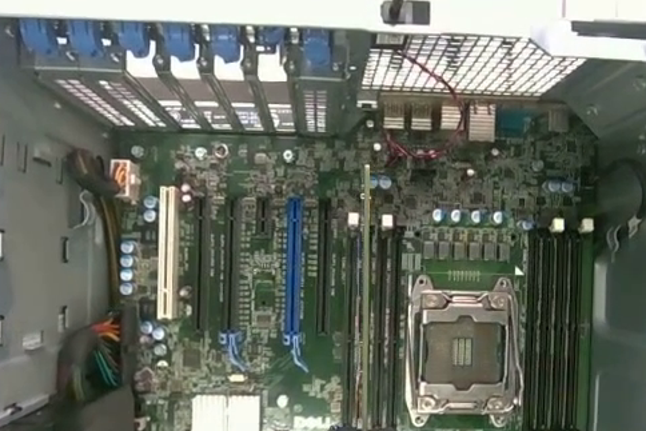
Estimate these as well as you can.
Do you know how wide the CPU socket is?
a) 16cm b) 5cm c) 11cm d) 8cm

d

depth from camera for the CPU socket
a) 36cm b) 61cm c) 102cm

a

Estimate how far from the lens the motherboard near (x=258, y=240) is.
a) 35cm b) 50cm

a

